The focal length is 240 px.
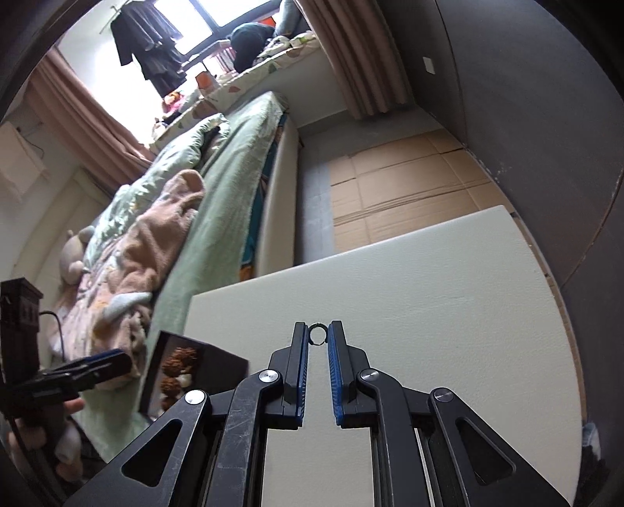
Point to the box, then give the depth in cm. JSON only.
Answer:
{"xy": [218, 360], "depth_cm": 20.8}

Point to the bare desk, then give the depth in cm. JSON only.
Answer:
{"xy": [448, 332], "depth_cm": 17.2}

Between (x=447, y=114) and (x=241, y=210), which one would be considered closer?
(x=241, y=210)

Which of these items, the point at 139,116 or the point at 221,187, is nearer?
the point at 221,187

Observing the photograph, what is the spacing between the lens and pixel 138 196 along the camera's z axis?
2.376 ft

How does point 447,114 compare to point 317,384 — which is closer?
point 317,384

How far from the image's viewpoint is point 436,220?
736 mm

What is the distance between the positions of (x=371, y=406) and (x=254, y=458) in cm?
4.0

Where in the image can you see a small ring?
[318,334]

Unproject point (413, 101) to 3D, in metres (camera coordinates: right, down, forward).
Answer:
(0.650, -1.106, 1.209)

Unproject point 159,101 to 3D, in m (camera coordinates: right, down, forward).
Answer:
(-1.560, -1.672, 1.577)

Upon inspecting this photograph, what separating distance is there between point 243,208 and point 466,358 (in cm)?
57.0

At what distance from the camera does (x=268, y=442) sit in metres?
0.182

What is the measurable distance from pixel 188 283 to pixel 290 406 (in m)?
0.379

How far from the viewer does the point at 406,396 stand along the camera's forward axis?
6.6 centimetres

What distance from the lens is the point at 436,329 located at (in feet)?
0.585

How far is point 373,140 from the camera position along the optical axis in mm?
1158

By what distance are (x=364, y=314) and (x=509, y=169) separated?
0.770 meters

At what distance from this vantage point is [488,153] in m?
0.648

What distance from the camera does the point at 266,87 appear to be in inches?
46.47
